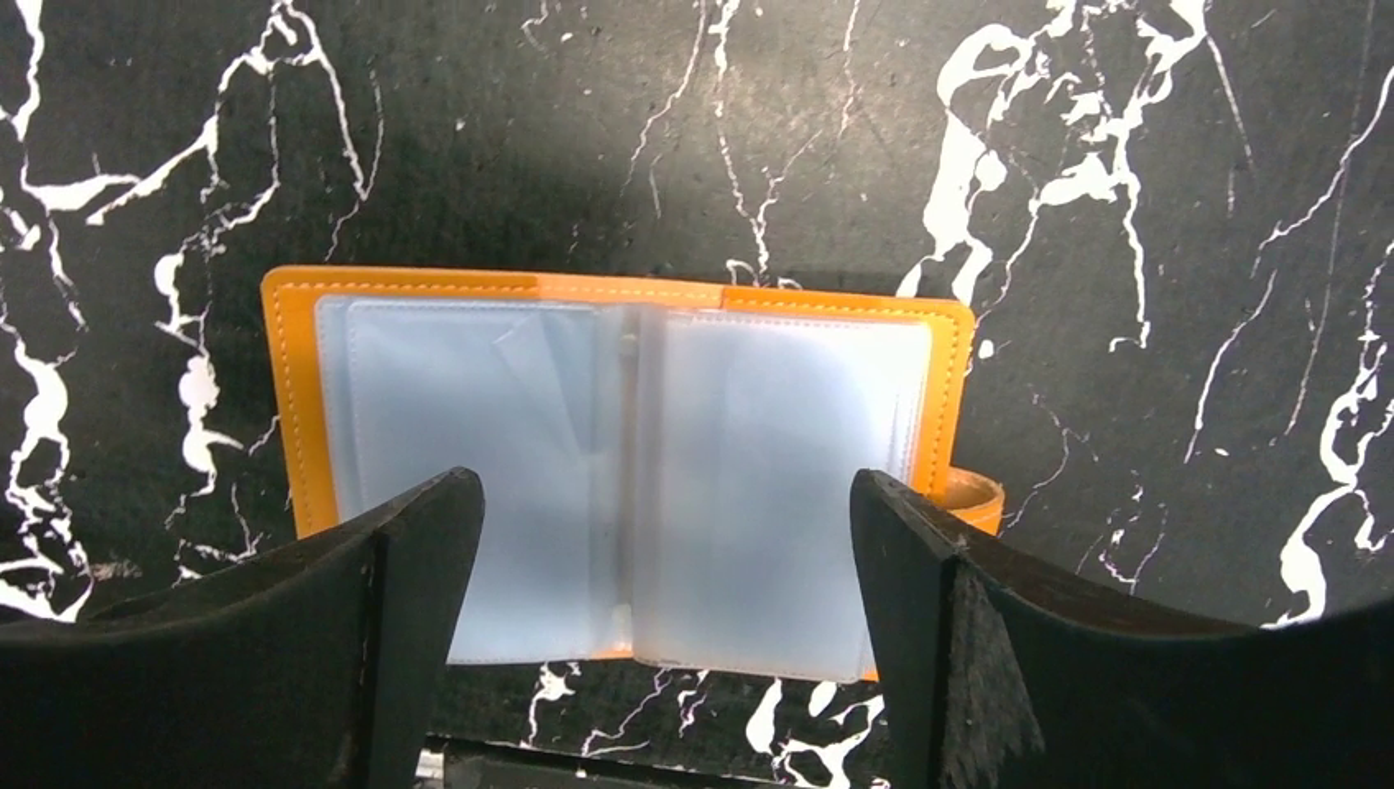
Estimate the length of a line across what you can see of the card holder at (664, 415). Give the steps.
Actual size ≈ 17.8 cm
Edge pixels: (289, 459), (1000, 490)
Apparent size = √((1000 − 289)² + (490 − 459)²) = 712 px
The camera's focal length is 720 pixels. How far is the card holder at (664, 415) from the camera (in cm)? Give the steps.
Depth = focal length × actual size / apparent size = 720 × 17.8 / 712 = 18.0 cm
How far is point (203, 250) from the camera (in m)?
0.156
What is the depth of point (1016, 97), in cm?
16.3
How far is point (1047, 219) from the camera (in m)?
0.172
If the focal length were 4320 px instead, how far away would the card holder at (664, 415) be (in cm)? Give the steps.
Depth = focal length × actual size / apparent size = 4320 × 17.8 / 712 = 108.0 cm
